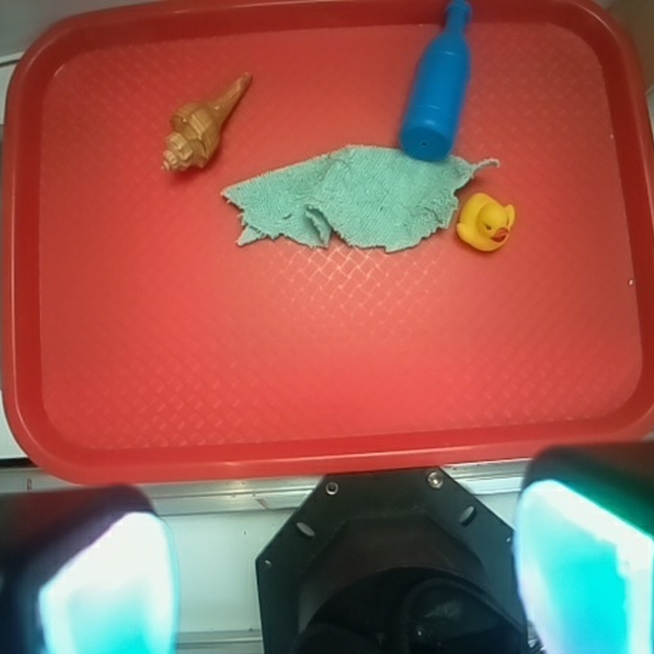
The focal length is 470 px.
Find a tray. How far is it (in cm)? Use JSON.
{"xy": [172, 353], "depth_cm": 29.2}
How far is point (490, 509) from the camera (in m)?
0.287
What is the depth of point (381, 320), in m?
0.293
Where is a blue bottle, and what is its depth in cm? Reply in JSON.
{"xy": [441, 77], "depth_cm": 27.4}
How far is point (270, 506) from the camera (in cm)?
28.9
